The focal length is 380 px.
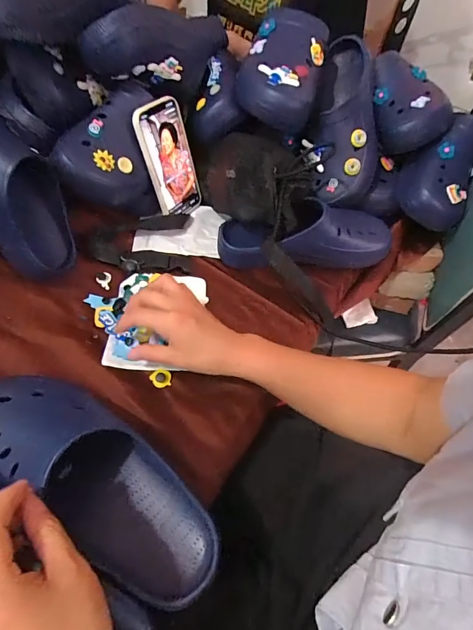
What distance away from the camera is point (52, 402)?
377 mm

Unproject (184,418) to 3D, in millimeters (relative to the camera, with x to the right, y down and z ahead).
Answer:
(-60, 119, 437)

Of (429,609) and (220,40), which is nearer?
(429,609)

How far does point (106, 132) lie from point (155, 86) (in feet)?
0.369

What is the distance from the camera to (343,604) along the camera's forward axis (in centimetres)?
31.5

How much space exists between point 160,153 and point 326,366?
1.243ft

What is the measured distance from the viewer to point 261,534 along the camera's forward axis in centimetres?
45.3

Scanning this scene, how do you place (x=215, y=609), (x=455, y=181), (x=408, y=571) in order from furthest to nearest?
(x=455, y=181) > (x=215, y=609) > (x=408, y=571)

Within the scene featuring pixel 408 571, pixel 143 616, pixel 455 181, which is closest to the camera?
pixel 408 571

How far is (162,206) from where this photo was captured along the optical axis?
0.585 metres

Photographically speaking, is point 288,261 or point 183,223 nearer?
point 288,261

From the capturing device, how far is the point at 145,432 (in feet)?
1.394

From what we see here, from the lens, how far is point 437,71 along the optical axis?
1.411 meters

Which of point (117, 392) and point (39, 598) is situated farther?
point (117, 392)

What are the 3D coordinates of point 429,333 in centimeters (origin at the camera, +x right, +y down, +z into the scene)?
(35.3, 3.4, 69.8)

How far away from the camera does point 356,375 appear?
0.427 metres

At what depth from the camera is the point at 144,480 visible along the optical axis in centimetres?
36.9

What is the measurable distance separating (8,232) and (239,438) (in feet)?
1.189

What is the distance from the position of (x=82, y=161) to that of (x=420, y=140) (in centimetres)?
49.2

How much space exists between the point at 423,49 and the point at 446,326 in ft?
4.114

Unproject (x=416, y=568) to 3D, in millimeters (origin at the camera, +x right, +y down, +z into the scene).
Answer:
(116, 164, 247)

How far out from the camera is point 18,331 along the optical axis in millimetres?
481

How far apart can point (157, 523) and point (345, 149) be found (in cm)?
56.7
